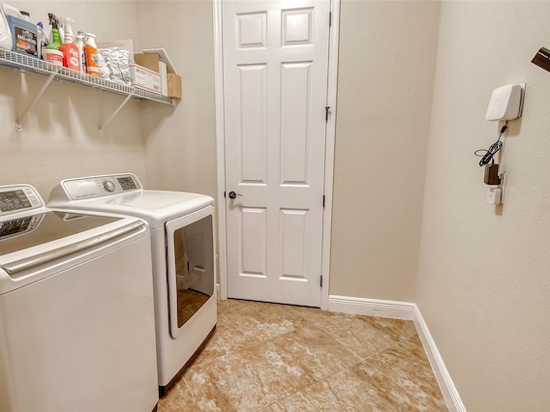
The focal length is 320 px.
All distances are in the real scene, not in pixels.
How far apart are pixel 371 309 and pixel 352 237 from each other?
59 cm

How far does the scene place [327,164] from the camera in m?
2.40

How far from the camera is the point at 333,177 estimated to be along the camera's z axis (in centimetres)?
241

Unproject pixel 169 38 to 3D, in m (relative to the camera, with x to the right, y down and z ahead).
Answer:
(-0.83, -1.32, 2.49)

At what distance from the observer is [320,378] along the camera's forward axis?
1.83 meters

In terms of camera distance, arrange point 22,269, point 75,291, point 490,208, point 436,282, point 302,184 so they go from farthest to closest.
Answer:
1. point 302,184
2. point 436,282
3. point 490,208
4. point 75,291
5. point 22,269

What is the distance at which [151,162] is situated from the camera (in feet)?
8.83

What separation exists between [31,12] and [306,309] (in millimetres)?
2570

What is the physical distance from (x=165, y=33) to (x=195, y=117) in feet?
2.25

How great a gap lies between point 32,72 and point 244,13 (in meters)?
1.44

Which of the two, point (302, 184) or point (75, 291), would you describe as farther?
point (302, 184)

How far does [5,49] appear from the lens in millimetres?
1269

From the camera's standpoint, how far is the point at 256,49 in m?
2.36

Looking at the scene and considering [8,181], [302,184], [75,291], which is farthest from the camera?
[302,184]

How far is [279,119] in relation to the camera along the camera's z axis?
2406mm

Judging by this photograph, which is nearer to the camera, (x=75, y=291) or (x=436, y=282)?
(x=75, y=291)

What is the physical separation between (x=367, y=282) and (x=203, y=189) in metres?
1.50

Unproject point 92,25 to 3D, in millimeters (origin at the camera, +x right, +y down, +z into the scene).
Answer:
(-1188, -1174, 2050)

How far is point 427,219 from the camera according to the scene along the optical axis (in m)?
2.21

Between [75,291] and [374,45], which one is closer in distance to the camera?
[75,291]

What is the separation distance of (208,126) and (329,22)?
1.15m

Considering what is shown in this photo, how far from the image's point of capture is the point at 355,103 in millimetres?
2298

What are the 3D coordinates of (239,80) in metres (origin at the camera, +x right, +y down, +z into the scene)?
(-0.27, -0.95, 2.43)
